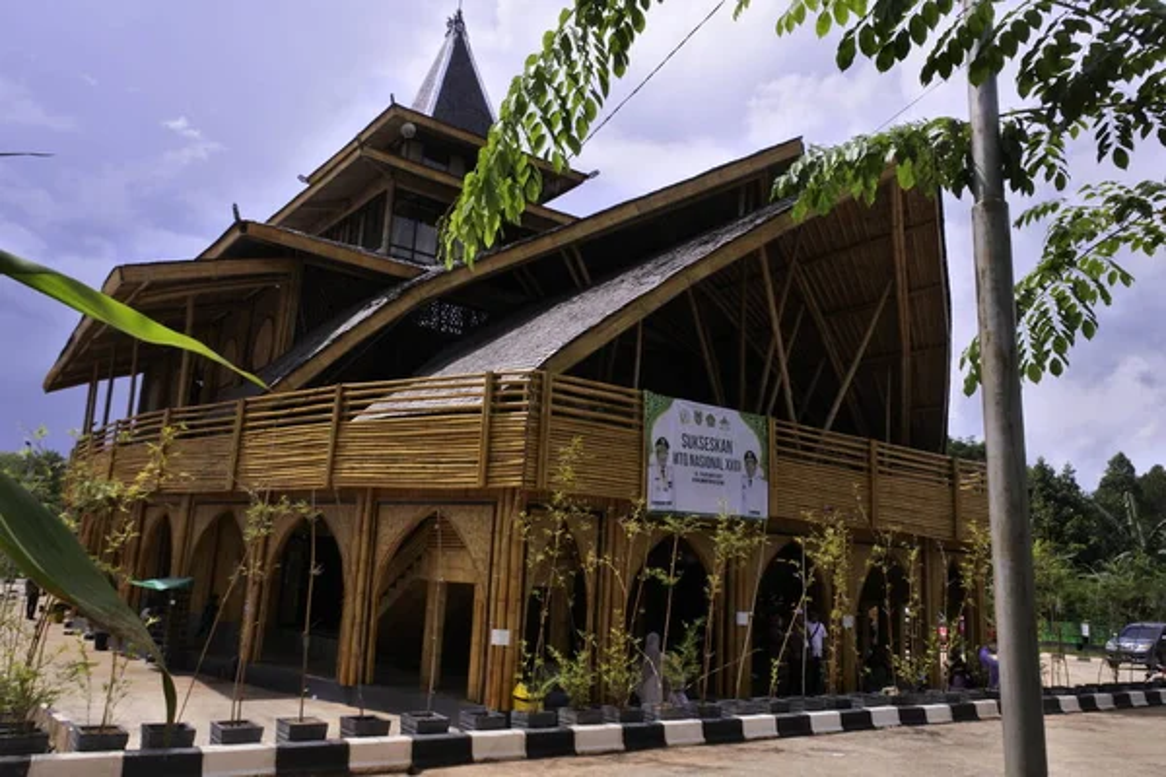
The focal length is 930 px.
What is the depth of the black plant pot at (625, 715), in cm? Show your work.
Edges: (602, 713), (644, 713)
Actual span: about 40.1 cm
Span in pixels = 644 - 602 = 42 px
Depth = focal length * actual span / span in pixels = 930 * 40.1 / 42 = 887.9 cm
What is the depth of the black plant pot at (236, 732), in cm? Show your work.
Edges: (209, 733), (263, 731)
Actual span: about 40.3 cm
Span in pixels = sqrt((263 - 209)^2 + (733 - 731)^2) = 54 px
Depth = focal length * actual span / span in pixels = 930 * 40.3 / 54 = 694.1 cm
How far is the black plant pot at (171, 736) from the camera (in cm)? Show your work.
Edges: (140, 736), (195, 735)
Actual span: about 39.6 cm
Span in pixels = sqrt((195 - 140)^2 + (736 - 735)^2) = 55 px
Depth = focal length * actual span / span in pixels = 930 * 39.6 / 55 = 669.6 cm
